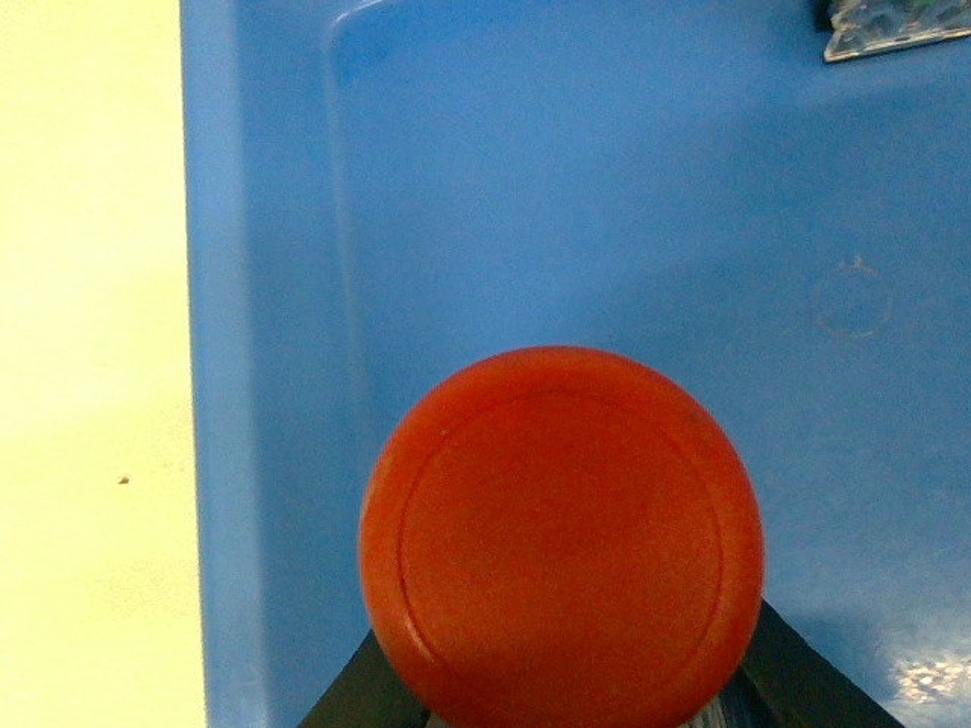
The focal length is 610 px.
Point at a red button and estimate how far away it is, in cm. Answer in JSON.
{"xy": [562, 531], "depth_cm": 6.0}
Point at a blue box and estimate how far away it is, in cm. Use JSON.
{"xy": [436, 185], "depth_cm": 14.7}
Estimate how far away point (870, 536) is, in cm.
11.9
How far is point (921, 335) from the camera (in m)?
0.124
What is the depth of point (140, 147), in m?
0.167
